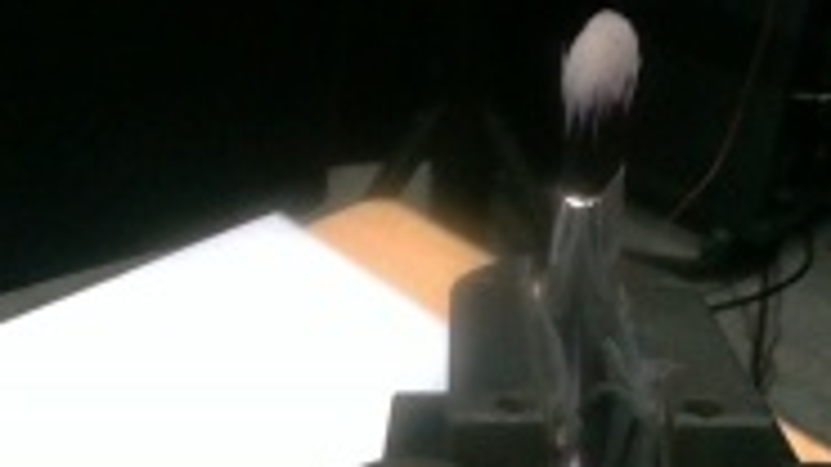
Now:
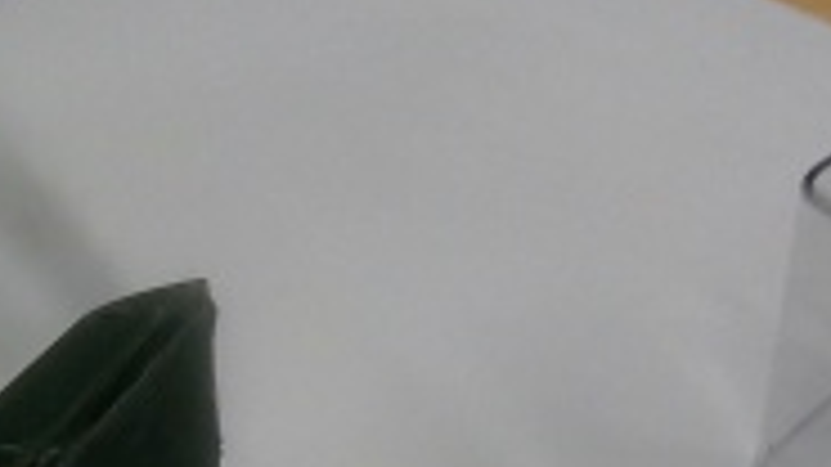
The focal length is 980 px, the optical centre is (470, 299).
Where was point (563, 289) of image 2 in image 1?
out of view
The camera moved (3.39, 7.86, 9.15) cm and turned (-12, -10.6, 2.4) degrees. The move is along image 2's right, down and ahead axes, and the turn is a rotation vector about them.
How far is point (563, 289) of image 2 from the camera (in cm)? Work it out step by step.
Match in image 1: out of view, so can't triangulate
Depth by eye ≈ 31.8 cm
